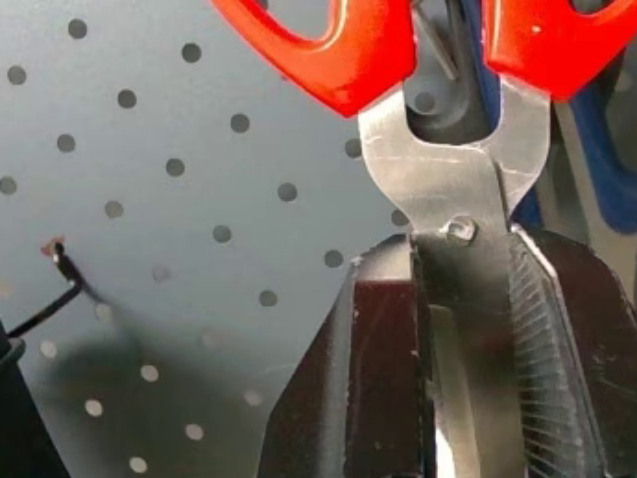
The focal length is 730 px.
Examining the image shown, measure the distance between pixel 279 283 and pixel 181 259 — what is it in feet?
0.108

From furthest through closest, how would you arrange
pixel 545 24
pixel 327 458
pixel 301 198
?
pixel 301 198, pixel 545 24, pixel 327 458

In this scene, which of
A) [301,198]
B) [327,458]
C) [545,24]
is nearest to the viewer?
[327,458]

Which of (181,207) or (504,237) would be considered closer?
(504,237)

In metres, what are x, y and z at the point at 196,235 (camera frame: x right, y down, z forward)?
(-0.039, -0.001, 0.239)

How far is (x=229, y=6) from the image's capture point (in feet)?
0.320

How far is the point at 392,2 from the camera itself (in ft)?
0.296

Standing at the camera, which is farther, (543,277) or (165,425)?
(165,425)

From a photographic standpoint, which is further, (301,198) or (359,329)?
(301,198)

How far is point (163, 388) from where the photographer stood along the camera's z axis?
0.257 m

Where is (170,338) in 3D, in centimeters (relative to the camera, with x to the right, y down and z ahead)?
(-4.9, 3.3, 25.1)

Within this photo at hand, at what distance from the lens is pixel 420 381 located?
0.068m

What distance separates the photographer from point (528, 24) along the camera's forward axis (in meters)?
0.091

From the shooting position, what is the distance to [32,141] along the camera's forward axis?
0.794 ft

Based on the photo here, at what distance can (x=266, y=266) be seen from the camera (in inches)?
9.33

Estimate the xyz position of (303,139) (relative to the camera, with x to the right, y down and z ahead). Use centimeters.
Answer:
(-0.5, -3.1, 22.2)

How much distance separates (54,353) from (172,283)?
0.169 ft

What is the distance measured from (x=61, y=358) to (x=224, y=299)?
63mm

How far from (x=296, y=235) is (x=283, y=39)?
0.137m

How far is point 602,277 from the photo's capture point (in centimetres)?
7.8

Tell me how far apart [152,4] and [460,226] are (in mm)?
160

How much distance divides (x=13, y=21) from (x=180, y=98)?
0.058 m

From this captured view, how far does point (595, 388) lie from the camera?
0.214 feet
